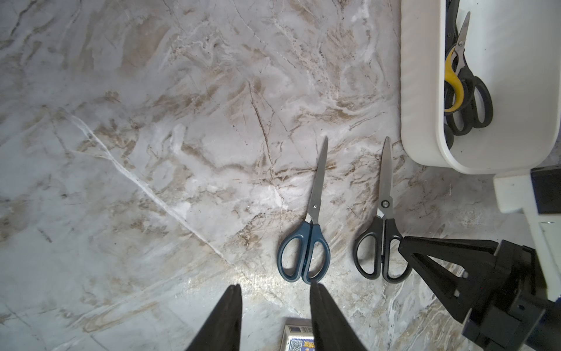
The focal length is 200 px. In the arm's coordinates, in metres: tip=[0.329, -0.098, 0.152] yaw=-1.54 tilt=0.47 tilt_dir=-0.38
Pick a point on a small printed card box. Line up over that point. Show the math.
Small printed card box: at (298, 336)
Spot straight below the gripper: (254, 223)
Offset right in the picture ≈ 0.051 m
Offset up in the picture ≈ -0.127 m
Picture right, in the arm's axes = (cos(yaw), sin(yaw)) = (cos(-1.54), sin(-1.54)) = (0.031, -1.000)
Picture up, in the arm's axes = (-sin(yaw), cos(yaw)) = (1.000, 0.031)
Move = offset right × picture right + offset up × picture up = 0.051 × (0.031, -1.000) + (-0.127) × (1.000, 0.031) = (-0.125, -0.055) m
Target = tip + move = (0.329, -0.098) + (-0.125, -0.055) = (0.204, -0.153) m
Length of the move = √((-0.125)² + (-0.055)²) = 0.137 m
Lined up before moving (within 0.02 m)? 0.137 ≥ 0.02, so no
